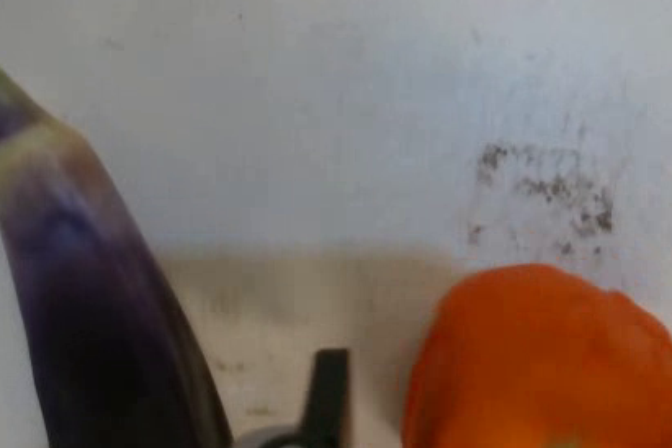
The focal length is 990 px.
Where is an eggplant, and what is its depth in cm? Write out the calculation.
Location: (131, 404)
Edges: (20, 309), (161, 274)
Size in pixels = sqrt((161 - 20)^2 + (309 - 274)^2) = 145 px
Actual size ≈ 2.9 cm
Depth = focal length * actual size / size in pixels = 990 * 2.9 / 145 = 19.8 cm
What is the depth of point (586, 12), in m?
0.233
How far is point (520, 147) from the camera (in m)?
0.233
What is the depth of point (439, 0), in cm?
23.2
